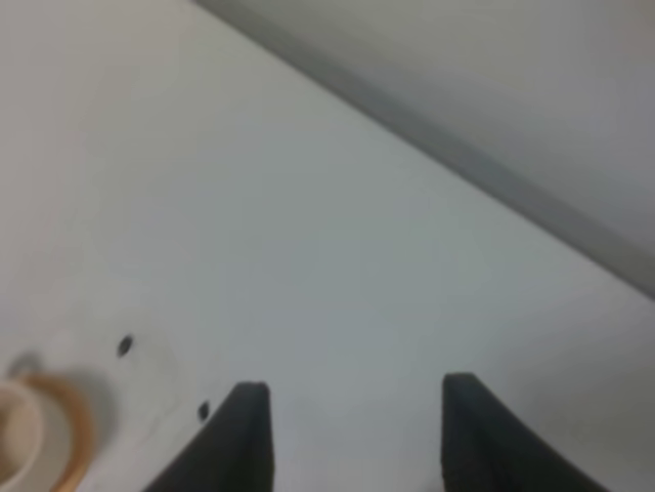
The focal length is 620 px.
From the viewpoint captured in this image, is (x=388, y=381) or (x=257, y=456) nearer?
(x=257, y=456)

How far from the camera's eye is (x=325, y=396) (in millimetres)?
327

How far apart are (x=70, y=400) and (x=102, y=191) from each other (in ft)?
0.42

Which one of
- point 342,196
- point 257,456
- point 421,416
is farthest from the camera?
point 342,196

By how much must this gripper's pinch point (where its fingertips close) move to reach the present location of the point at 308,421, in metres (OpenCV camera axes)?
(-0.013, 0.060, 0.201)

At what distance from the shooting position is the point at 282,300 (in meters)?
0.35

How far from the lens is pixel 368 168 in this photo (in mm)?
391

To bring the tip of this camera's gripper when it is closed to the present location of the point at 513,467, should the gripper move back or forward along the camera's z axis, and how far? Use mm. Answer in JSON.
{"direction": "back", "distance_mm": 37}

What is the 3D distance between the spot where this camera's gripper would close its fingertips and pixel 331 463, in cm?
20.7

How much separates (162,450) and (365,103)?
0.27m

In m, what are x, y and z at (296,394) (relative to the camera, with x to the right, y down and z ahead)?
(-0.018, 0.077, 0.328)

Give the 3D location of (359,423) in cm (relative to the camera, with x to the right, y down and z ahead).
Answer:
(1.5, 9.0, 32.0)

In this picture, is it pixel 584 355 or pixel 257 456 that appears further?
pixel 584 355

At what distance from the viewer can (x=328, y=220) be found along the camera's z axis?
37.5 cm

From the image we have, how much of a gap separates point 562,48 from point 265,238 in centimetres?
19.1

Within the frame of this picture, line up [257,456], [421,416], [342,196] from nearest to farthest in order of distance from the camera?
[257,456]
[421,416]
[342,196]

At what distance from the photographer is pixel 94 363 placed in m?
0.34

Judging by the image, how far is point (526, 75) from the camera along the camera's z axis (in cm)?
34.8

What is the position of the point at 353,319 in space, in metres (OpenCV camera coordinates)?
(0.013, 0.040, 0.347)

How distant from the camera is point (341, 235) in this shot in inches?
14.58

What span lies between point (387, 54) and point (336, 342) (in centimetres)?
18.7

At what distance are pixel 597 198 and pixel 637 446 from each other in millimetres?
143

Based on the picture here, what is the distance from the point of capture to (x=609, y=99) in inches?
12.92

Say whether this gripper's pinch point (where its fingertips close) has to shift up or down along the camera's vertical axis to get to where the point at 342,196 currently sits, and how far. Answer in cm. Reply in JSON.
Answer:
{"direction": "up", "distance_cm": 6.1}

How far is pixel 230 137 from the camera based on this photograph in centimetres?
40.1

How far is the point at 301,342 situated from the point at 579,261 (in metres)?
0.17

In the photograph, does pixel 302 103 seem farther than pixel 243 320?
Yes
